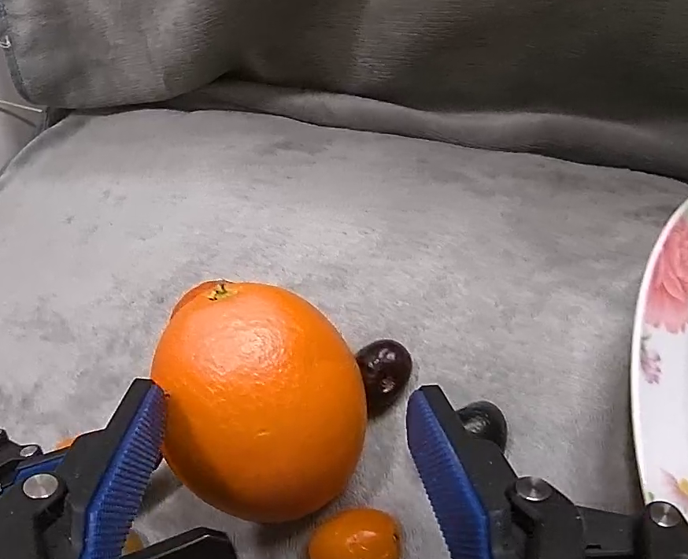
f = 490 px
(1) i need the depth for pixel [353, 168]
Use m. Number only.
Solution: 0.235
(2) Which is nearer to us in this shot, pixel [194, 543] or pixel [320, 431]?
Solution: pixel [194, 543]
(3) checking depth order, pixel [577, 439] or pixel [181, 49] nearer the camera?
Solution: pixel [577, 439]
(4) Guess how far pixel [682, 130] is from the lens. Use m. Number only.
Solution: 0.173
